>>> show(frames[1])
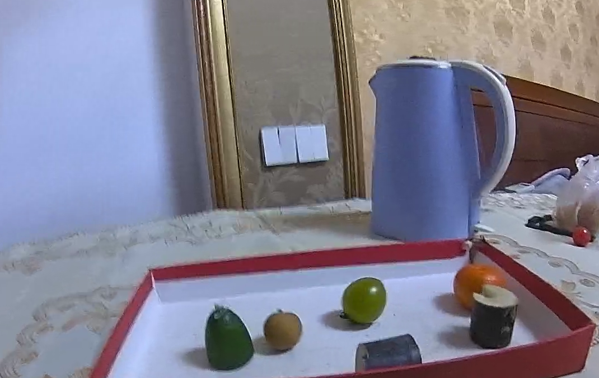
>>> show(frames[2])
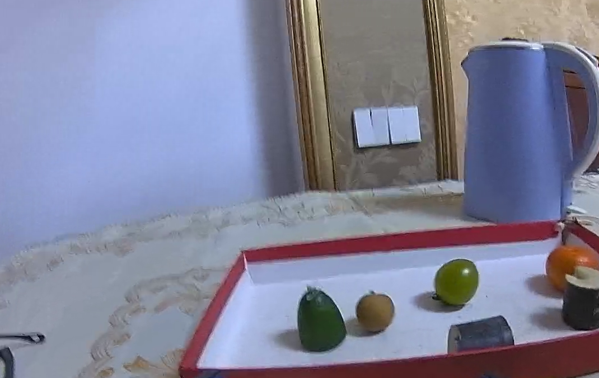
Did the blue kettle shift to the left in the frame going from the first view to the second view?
no

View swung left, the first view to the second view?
yes

